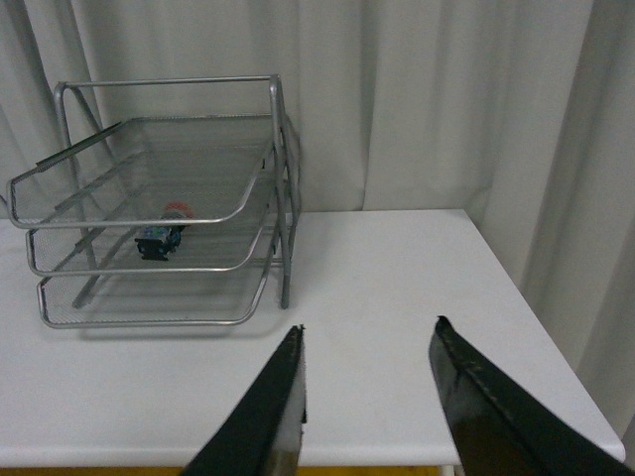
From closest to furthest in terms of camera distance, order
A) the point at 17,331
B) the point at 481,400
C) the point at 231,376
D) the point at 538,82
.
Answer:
the point at 481,400 → the point at 231,376 → the point at 17,331 → the point at 538,82

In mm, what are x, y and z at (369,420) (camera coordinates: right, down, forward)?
(49, 170, 374)

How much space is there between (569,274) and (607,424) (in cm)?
42.3

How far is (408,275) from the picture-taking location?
22.63 inches

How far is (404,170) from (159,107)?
427mm

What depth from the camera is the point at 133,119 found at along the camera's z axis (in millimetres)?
646

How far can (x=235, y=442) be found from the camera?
0.061 meters

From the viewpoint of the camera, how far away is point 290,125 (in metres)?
0.658

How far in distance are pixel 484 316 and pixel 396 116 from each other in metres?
0.345

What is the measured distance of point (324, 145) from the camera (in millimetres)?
676

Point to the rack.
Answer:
(249,208)

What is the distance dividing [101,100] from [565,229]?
82.2cm

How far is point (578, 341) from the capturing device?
0.742 m

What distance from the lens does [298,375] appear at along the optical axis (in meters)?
0.082

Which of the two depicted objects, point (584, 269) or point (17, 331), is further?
point (584, 269)

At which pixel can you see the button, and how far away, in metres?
(161,237), 0.440 metres

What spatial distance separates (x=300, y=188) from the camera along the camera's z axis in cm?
72.6

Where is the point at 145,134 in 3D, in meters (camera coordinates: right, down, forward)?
(-0.294, -0.185, 0.669)

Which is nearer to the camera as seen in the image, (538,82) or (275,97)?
(275,97)
